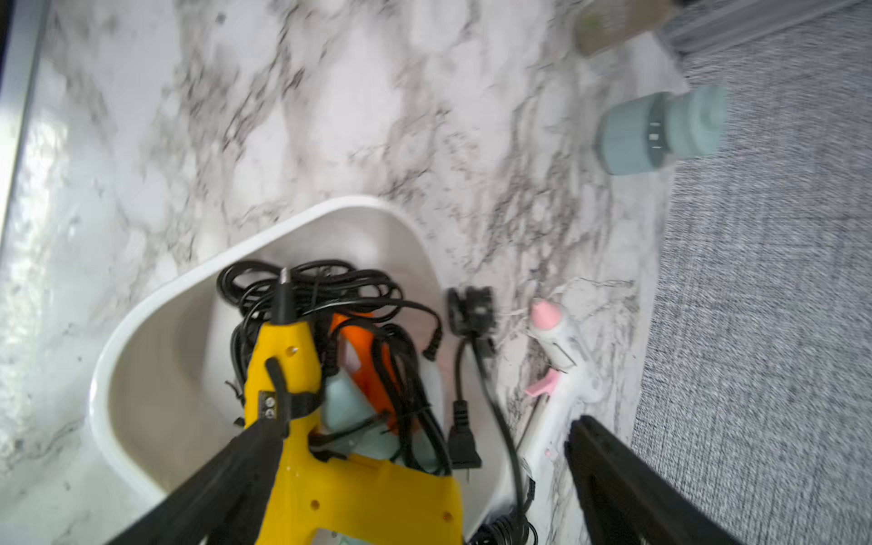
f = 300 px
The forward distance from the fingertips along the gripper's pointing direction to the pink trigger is 18.3 centimetres.
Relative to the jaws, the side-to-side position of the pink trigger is 13.1 centimetres to the right.
